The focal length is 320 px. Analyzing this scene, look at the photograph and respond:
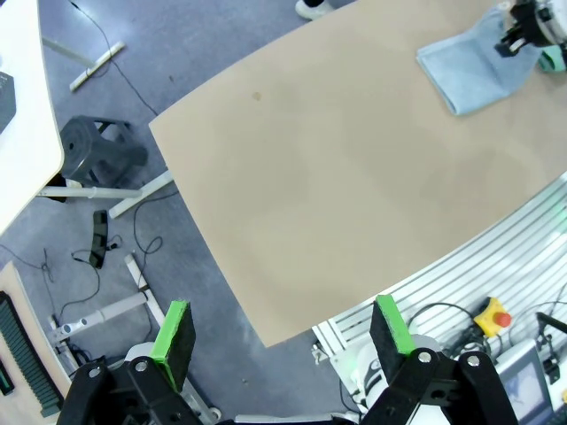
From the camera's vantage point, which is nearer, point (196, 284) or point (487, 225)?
point (487, 225)

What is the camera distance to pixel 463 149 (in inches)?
23.63

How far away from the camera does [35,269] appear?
1.90m

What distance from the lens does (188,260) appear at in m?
1.66

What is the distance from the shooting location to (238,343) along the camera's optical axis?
1.64 m

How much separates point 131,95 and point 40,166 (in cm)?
109.0

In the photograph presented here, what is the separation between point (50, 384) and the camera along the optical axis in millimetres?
794

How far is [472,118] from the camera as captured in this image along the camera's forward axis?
0.59m

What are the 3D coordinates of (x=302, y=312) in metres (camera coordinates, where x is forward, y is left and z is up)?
(0.663, -0.042, -0.201)

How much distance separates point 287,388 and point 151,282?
96.8cm

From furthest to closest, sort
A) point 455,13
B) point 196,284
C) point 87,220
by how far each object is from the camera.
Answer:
point 87,220 > point 196,284 > point 455,13

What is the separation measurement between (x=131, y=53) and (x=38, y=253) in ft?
5.16

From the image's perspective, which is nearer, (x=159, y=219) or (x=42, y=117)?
(x=42, y=117)

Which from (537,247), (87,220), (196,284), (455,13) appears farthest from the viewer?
(87,220)

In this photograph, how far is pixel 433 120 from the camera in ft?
2.00

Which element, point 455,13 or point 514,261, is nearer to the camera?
point 455,13

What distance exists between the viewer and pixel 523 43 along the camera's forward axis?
37.5 centimetres

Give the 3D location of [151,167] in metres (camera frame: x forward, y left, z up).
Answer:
(1.694, 0.737, 0.282)

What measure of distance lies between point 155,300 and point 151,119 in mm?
1027

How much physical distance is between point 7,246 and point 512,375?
10.594 ft

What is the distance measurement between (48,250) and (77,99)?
1079 mm

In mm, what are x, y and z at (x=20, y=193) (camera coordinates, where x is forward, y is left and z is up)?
(805, 864, 80)

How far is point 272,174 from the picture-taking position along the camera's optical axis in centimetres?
66.7
